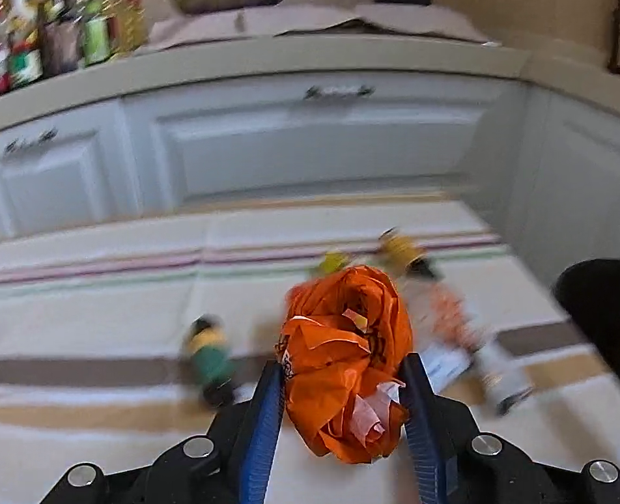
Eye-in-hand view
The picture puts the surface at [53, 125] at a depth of 60.3 cm.
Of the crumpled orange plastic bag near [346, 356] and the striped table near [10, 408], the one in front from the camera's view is the crumpled orange plastic bag.
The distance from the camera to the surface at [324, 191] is 78.2 cm.
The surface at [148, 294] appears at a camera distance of 32.1 cm.
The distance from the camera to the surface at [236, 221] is 42.5 cm.
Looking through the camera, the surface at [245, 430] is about 8.1 cm away.
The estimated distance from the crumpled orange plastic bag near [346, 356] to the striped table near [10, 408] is 26.1 cm.
